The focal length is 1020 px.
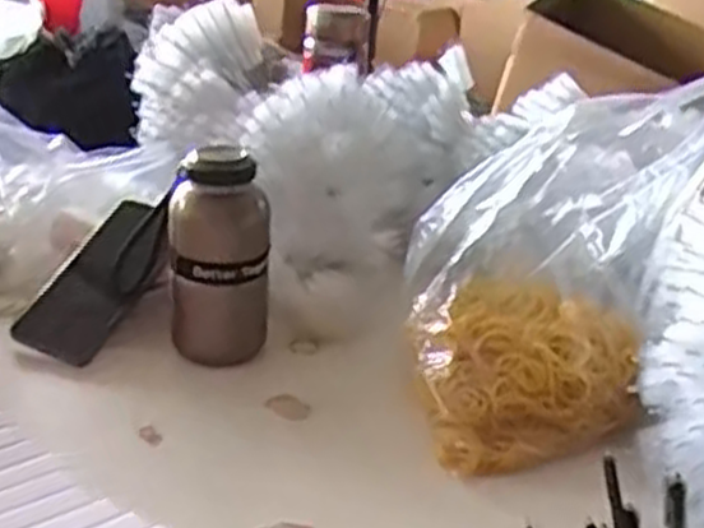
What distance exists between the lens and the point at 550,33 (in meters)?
2.04

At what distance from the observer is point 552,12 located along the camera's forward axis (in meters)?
2.09

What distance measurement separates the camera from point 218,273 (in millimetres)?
741

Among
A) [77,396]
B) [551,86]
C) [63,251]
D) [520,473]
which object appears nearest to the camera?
[520,473]

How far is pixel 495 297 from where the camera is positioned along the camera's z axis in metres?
0.72

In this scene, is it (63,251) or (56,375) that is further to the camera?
(63,251)

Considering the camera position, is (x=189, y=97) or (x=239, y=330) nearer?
(x=239, y=330)

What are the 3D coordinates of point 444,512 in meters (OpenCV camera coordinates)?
(0.058, 0.157, 0.643)

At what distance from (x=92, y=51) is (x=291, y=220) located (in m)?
0.40

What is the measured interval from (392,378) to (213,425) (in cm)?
13.1

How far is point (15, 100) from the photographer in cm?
109.0

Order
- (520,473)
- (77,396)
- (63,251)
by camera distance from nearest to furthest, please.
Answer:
(520,473)
(77,396)
(63,251)

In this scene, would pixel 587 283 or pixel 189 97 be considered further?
pixel 189 97

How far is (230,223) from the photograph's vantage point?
28.80 inches

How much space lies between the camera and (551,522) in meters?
0.62

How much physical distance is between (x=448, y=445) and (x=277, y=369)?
17.5 cm

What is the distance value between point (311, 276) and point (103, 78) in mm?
455

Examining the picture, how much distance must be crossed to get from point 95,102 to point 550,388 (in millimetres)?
695

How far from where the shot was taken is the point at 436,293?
0.72m

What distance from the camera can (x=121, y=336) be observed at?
79.2 centimetres

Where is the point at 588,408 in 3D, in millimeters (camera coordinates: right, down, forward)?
(157, 96, 678)

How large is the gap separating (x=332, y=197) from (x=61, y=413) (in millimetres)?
275

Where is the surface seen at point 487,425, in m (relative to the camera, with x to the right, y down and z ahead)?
(0.089, 0.106, 0.669)
